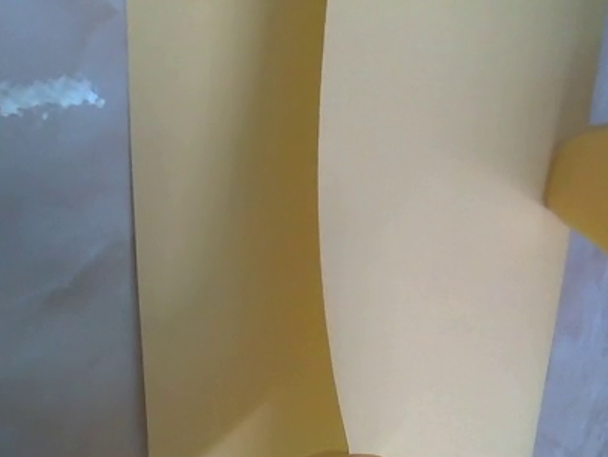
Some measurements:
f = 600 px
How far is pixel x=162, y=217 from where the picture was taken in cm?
9.0
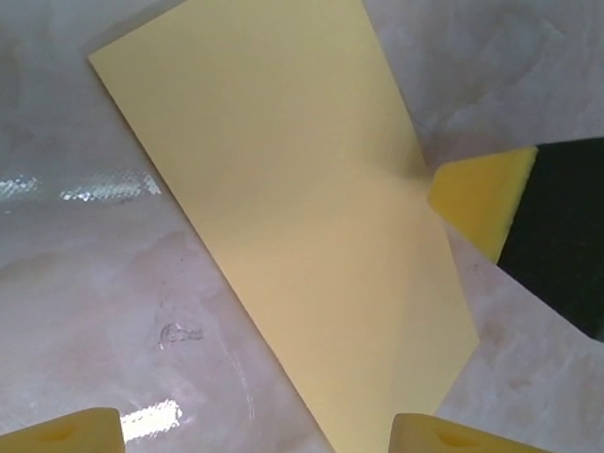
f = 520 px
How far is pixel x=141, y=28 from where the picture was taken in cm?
13.6
